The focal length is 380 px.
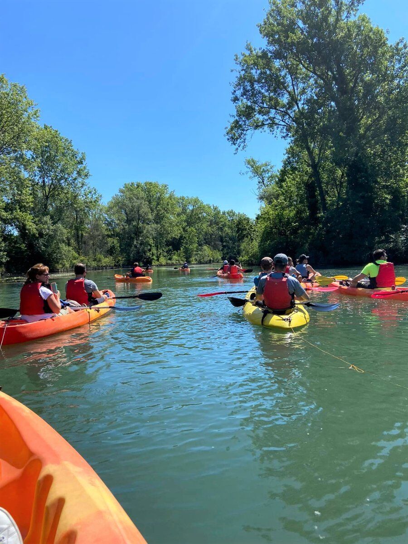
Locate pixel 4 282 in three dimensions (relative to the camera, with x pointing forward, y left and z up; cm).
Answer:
(2789, 1483, -76)

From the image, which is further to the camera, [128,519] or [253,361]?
[253,361]

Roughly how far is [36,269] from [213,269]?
2870 cm

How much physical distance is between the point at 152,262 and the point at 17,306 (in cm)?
4103

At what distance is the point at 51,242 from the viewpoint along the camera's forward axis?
116ft

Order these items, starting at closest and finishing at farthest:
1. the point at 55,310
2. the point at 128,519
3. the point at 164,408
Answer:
the point at 128,519, the point at 164,408, the point at 55,310

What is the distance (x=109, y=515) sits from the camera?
1644 mm

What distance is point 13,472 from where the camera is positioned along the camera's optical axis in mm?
2260

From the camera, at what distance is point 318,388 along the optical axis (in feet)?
14.3

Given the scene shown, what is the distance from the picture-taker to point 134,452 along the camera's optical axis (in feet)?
10.2

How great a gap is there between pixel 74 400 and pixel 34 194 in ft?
118

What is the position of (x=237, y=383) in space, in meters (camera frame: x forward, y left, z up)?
(4.59, -0.41, -1.36)

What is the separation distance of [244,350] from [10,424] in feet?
13.4

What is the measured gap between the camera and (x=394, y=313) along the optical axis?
8.61 m

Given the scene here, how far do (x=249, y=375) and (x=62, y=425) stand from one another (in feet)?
7.65

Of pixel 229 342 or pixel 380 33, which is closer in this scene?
pixel 229 342

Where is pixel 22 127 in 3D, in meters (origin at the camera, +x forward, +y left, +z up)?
(25.25, 12.18, 9.74)

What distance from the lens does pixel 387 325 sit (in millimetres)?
7418

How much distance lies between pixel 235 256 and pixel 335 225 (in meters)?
37.1

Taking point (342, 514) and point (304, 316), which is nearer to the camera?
point (342, 514)

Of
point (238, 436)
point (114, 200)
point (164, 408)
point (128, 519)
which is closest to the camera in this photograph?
point (128, 519)

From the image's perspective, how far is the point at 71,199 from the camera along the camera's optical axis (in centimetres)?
3781

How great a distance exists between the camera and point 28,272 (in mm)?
7137
